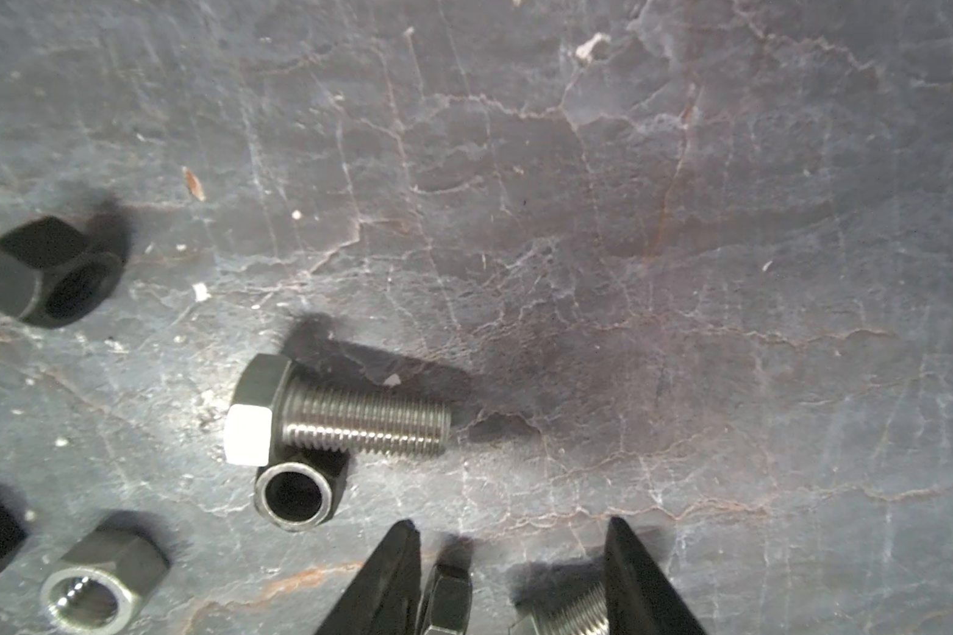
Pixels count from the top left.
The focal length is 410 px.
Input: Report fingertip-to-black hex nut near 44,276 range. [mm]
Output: around 112 millimetres
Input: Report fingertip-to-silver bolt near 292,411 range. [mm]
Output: around 58 millimetres
